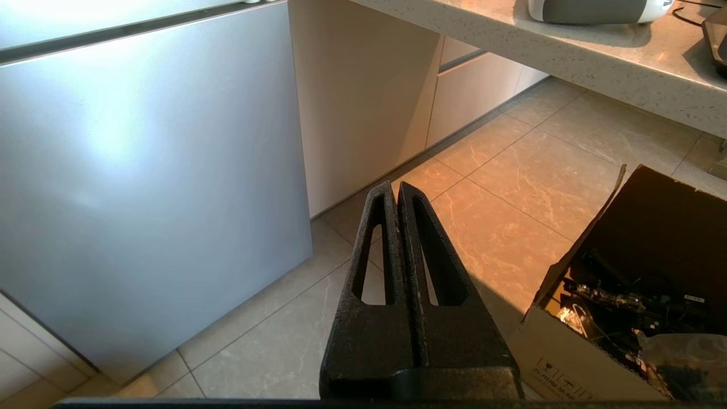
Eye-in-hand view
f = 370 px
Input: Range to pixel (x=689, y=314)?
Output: 97.2cm.
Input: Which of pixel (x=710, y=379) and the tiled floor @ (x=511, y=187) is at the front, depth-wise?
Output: Pixel (x=710, y=379).
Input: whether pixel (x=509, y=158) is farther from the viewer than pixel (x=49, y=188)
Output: Yes.
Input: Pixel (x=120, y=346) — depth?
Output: 83.7cm.
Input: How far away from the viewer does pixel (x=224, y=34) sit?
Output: 62.6cm.
